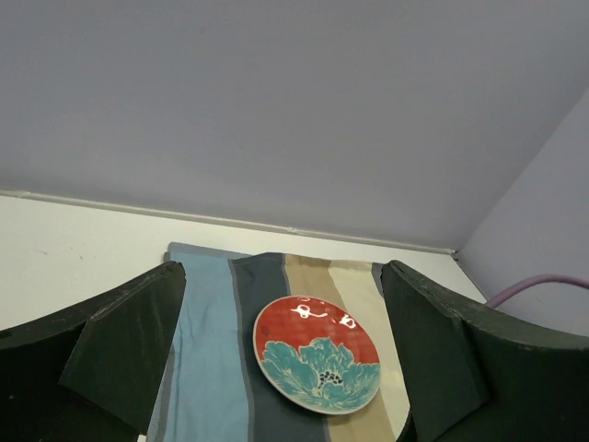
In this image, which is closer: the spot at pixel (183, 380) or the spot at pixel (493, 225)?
The spot at pixel (183, 380)

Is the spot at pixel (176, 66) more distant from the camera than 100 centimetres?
Nope

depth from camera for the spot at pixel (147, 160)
68.5 centimetres

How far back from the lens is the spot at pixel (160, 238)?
67.6 centimetres

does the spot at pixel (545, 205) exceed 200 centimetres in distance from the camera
Nope

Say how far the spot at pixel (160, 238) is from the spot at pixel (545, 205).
88.9 centimetres

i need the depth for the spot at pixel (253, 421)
46.1 centimetres

